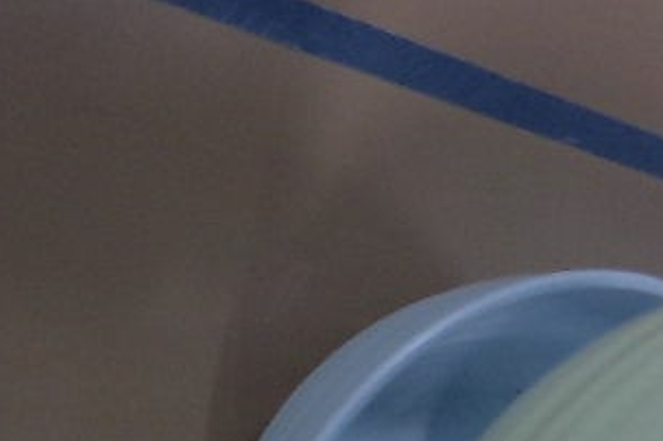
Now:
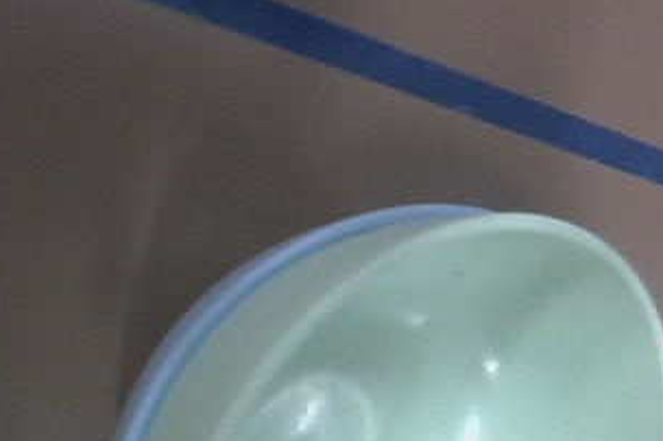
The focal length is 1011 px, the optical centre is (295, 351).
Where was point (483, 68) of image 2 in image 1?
[589, 94]
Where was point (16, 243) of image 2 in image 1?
[94, 304]
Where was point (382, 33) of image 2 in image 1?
[486, 58]
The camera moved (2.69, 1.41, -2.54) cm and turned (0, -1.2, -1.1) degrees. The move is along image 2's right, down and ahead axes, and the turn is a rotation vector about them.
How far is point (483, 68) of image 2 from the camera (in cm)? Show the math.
Match in image 1: (589, 94)
Lens distortion: small
Without the rotation = (589, 94) rotated by (0, 1.2, 1.1) degrees = (617, 98)
Parallax in x = 617 - 483 = 134 px
Pixels from centre = 617 - 295 = 322 px
Depth = (focal length * move right - pixels from centre * move ahead) / parallax = (1011 * 2.69 - 322 * (-2.54)) / 134 = (2719.59 - (-817.88)) / 134 = 3537.47 / 134 = 26.4 cm
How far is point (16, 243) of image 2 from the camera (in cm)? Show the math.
Match in image 1: (94, 304)
Lens distortion: small
Without the rotation = (94, 304) rotated by (0, 1.2, 1.1) degrees = (117, 301)
Parallax in x = 117 - 16 = 101 px
Pixels from centre = 117 - 295 = -178 px
Depth = (focal length * move right - pixels from centre * move ahead) / parallax = (1011 * 2.69 - (-178) * (-2.54)) / 101 = (2719.59 - 452.12) / 101 = 2267.47 / 101 = 22.5 cm
